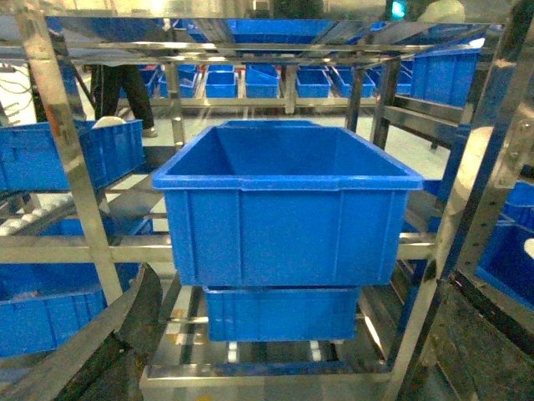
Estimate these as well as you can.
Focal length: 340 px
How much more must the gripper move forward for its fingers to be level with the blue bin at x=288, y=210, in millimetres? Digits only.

321

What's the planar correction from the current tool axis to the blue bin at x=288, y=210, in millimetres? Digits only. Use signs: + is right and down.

(11, 167)

